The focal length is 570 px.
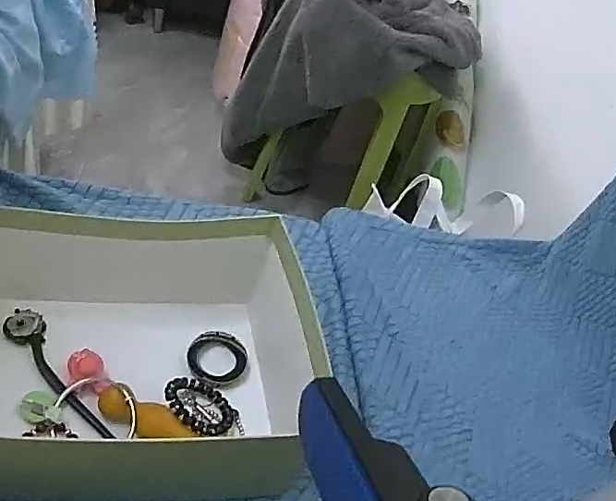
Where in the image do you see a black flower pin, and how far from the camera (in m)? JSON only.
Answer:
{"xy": [25, 326], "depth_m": 0.387}

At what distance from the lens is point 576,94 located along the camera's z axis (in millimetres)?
881

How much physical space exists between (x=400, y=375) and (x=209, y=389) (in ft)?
0.58

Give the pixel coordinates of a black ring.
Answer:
(217, 356)

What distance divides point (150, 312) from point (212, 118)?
103.2 cm

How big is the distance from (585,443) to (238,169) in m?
0.97

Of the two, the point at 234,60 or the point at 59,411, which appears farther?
the point at 234,60

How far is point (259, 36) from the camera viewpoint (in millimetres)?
1071

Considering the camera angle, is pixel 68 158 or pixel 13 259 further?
pixel 68 158

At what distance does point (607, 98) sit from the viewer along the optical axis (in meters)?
0.82

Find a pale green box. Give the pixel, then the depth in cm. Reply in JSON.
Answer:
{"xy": [130, 476], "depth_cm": 29.5}

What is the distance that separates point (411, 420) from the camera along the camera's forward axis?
46.4 centimetres

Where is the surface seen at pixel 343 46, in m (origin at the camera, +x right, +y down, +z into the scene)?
(0.071, -0.329, 0.899)

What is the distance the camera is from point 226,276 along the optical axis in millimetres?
438

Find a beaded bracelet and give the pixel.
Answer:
(199,404)

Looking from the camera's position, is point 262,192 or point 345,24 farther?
point 262,192

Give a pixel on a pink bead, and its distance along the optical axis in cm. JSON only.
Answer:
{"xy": [82, 363], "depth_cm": 37.6}

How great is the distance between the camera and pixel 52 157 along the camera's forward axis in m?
1.11

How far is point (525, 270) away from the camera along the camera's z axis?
686 mm

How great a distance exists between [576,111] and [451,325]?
544 millimetres

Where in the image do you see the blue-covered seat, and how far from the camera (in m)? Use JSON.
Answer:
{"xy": [470, 351], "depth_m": 0.555}

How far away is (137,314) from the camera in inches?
17.22

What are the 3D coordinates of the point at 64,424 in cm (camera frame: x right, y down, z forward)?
(-16.2, 12.3, 35.3)
